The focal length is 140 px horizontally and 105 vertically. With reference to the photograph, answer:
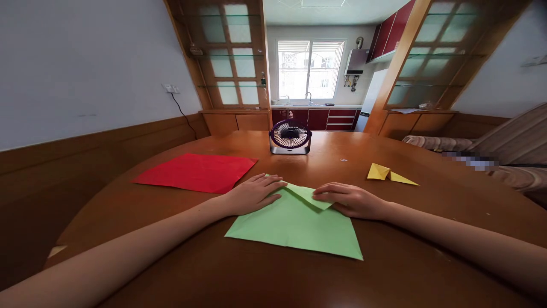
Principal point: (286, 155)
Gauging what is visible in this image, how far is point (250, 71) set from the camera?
1.602m

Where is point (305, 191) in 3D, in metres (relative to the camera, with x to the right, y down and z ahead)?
(0.044, 0.110, 0.312)

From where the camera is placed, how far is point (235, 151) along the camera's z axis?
58.3cm

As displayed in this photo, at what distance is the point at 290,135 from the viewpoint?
1.719 ft

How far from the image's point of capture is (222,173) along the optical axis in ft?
1.356

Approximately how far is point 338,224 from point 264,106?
2.017 metres

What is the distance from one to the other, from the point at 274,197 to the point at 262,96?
197.7 cm

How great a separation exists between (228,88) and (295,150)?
1.800 metres

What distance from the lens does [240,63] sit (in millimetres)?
1557

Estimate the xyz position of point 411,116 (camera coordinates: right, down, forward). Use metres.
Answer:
(1.571, -0.632, 1.706)

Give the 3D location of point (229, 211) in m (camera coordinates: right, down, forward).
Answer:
(-0.102, 0.134, 0.244)

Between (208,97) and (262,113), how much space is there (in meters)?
0.890

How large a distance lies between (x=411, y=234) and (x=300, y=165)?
31.6 centimetres

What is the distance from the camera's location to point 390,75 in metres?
1.570

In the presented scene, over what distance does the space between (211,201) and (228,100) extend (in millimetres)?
2088

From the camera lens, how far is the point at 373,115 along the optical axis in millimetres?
1905

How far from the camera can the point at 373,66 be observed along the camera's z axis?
114.94 inches

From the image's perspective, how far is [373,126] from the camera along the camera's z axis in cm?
189.4
